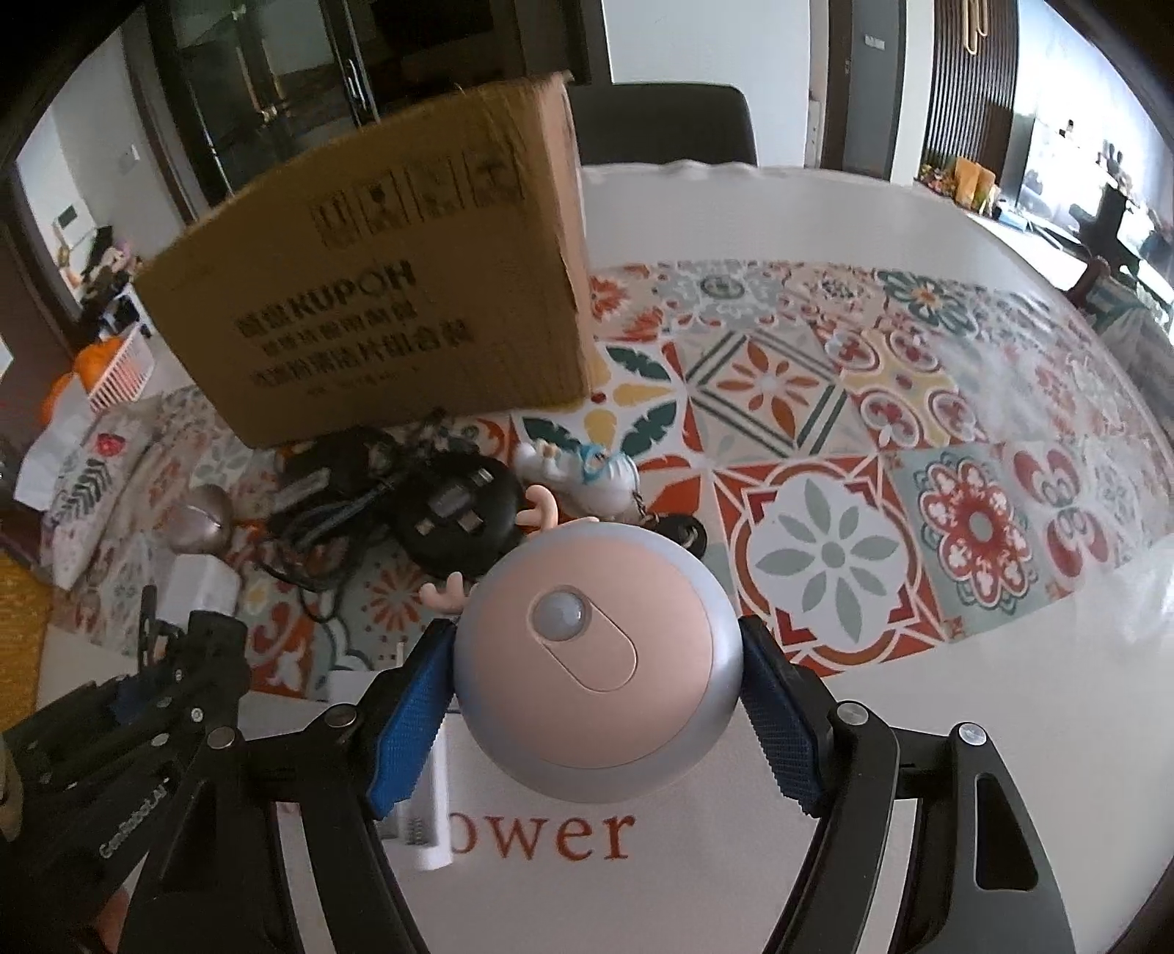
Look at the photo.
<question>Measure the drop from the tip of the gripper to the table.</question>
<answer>approximately 3.3 cm</answer>
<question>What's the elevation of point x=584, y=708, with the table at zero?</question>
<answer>approximately 7.0 cm</answer>
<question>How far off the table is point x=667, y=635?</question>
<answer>approximately 7.0 cm</answer>
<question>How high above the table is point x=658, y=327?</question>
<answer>approximately 0.0 cm</answer>
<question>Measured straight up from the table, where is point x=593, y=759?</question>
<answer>approximately 6.5 cm</answer>
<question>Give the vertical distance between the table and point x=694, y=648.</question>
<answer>approximately 6.8 cm</answer>
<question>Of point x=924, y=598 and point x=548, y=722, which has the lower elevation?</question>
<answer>point x=924, y=598</answer>
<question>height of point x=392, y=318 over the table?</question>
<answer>approximately 7.3 cm</answer>
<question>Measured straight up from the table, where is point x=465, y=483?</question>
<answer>approximately 2.6 cm</answer>
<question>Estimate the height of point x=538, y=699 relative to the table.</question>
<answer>approximately 7.0 cm</answer>
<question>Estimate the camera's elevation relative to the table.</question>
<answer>approximately 16.2 cm</answer>
